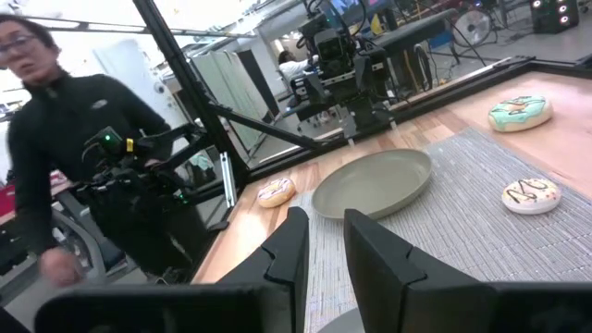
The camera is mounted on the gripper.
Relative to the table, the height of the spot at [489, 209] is 0.00 m.
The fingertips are 0.20 m off the table.
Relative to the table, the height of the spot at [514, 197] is 0.02 m.
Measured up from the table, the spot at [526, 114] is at 0.03 m.
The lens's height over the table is 0.26 m.
